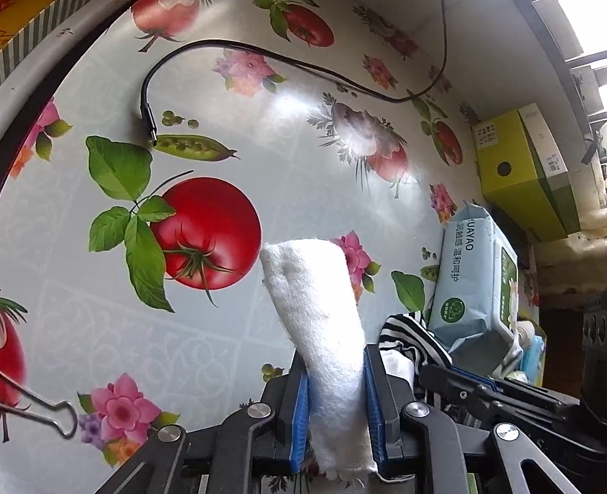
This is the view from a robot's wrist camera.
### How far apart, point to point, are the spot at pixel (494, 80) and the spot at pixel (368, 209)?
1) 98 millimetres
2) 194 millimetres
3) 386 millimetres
3) 386 millimetres

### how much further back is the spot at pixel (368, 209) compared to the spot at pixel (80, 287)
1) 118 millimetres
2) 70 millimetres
1) 118 millimetres

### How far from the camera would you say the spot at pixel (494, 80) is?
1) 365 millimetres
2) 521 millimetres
1) 365 millimetres

